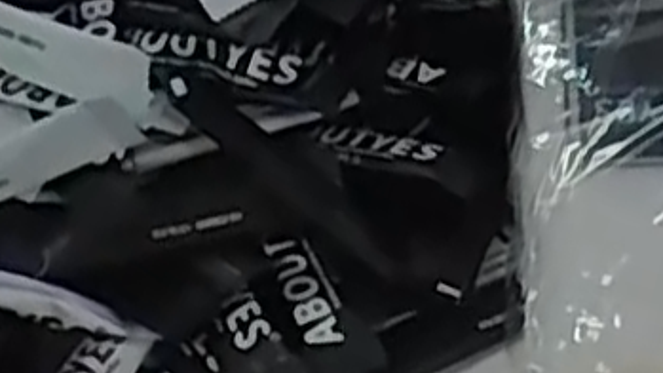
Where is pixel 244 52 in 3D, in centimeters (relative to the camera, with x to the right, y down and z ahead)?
(-3.1, -4.8, 44.0)

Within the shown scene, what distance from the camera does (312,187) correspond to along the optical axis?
1.425 feet

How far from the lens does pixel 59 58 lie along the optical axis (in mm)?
419

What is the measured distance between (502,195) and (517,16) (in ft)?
0.232

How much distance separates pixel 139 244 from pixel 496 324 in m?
0.125

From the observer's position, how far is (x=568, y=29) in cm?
44.2

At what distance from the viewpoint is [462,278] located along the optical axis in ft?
1.364

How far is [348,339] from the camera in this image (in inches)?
16.10

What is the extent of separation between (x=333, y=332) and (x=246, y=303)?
31 millimetres

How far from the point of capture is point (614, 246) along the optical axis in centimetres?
38.3

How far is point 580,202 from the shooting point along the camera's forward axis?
1.292ft

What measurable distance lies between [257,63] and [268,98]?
15 millimetres

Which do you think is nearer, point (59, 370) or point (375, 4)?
point (59, 370)

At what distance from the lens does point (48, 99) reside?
42.3cm

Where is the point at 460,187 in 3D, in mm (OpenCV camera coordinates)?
(44, 0, 420)

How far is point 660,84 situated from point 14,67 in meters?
0.222

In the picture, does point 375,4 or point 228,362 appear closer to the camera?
point 228,362

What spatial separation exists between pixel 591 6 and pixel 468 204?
0.091 meters

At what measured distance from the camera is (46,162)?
1.337 feet

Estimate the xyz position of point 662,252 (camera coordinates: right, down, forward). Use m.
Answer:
(0.103, 0.021, 0.382)
